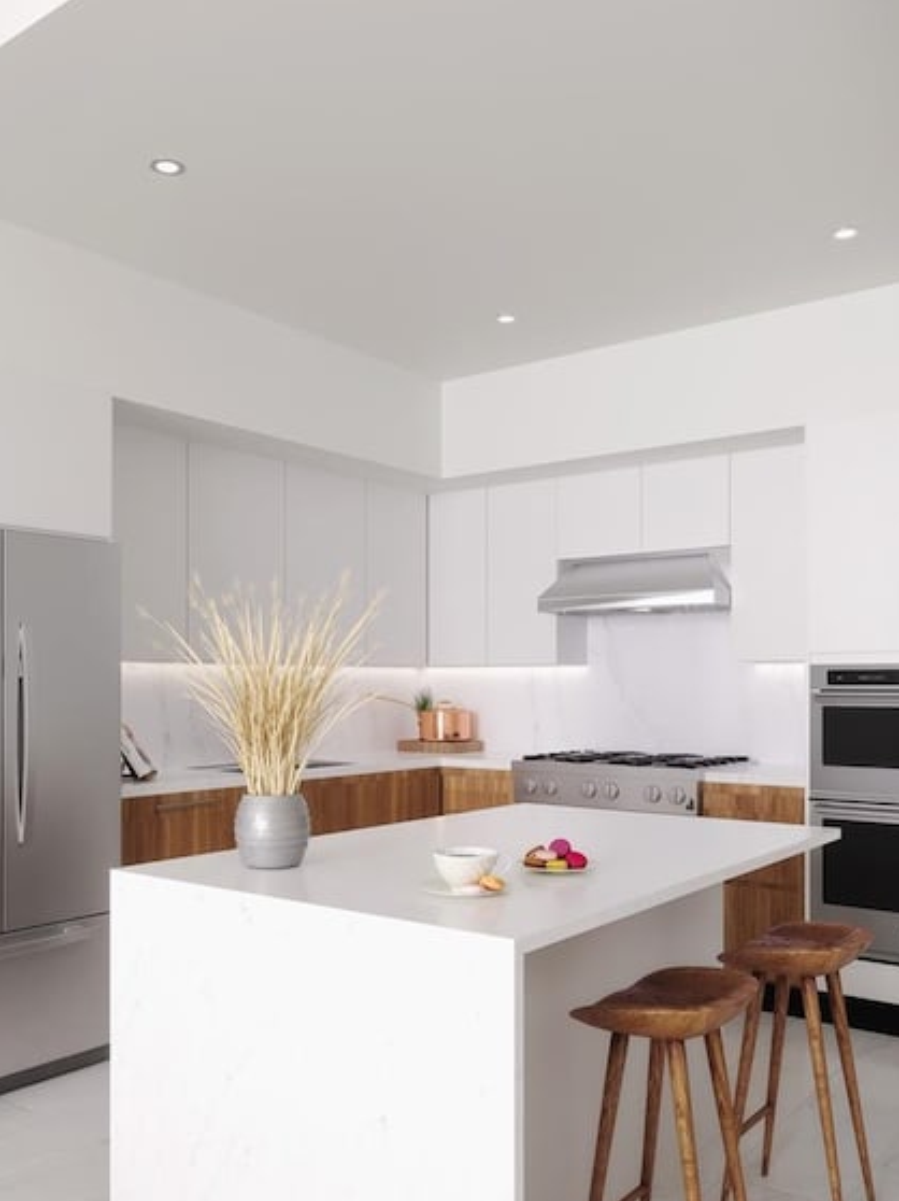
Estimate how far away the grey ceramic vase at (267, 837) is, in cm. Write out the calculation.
Edge pixels: (272, 795), (272, 871)
Actual size ≈ 15.8 cm
Size in pixels = 871 - 795 = 76 px
Focal length ≈ 1170 px
Depth = focal length * actual size / size in pixels = 1170 * 15.8 / 76 = 243.2 cm
